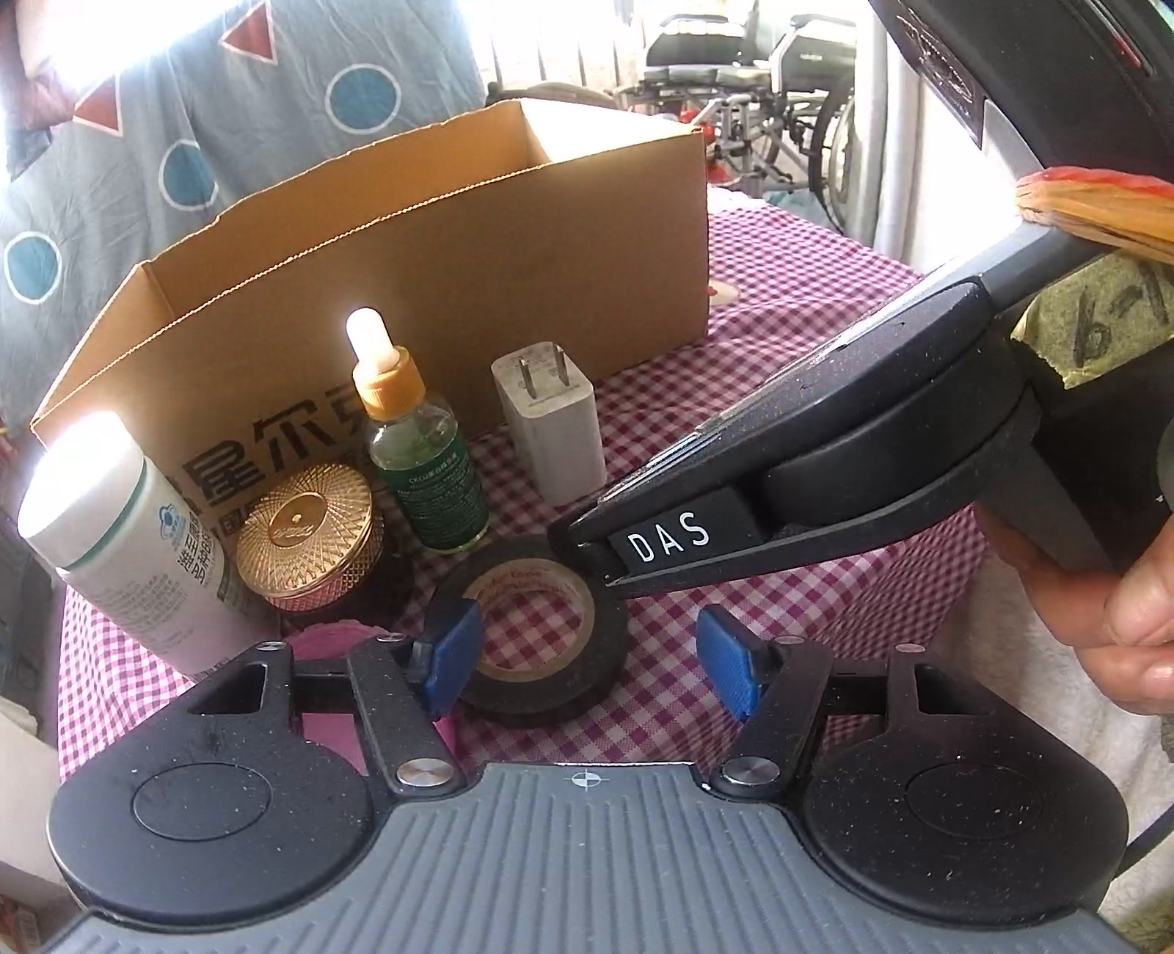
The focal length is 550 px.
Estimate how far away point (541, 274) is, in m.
0.20
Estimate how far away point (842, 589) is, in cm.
16.4
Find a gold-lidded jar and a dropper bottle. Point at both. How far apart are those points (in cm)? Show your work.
Gold-lidded jar: at (315, 551), depth ≈ 15.1 cm
Dropper bottle: at (417, 448), depth ≈ 16.2 cm
Gap in the image plane ≈ 4.3 cm
Depth gap = 16.2 − 15.1 = 1.1 cm
Straight-line distance = √(gap in the image plane² + depth gap²) = √(4.3² + 1.1²) = 4.4 cm
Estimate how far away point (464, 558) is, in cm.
19.4
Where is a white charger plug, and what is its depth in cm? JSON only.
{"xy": [548, 398], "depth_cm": 17.8}
